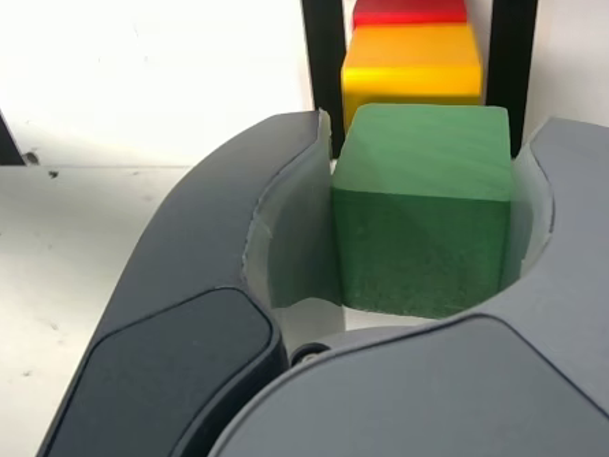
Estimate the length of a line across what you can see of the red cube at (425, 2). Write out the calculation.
Physical span ≈ 4.0 cm
Edge pixels: (355, 7), (464, 0)
Span in pixels = √((464 - 355)² + (7 - 0)²) = 109 px
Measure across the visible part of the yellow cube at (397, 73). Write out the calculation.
Physical span ≈ 4.1 cm
Edge pixels: (341, 78), (480, 68)
Span in pixels = √((480 - 341)² + (78 - 68)²) = 139 px
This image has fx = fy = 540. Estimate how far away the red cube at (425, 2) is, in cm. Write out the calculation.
Depth = focal length × physical span / span in pixels = 540 × 4.0 / 109 = 19.8 cm
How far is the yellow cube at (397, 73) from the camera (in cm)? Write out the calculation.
Depth = focal length × physical span / span in pixels = 540 × 4.1 / 139 = 15.9 cm
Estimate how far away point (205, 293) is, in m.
0.07
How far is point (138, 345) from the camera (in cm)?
6.9
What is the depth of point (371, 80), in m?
0.16
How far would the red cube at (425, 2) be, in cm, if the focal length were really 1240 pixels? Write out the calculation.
Depth = focal length × physical span / span in pixels = 1240 × 4.0 / 109 = 45.5 cm
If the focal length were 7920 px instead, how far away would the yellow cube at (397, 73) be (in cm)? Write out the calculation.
Depth = focal length × physical span / span in pixels = 7920 × 4.1 / 139 = 233.6 cm
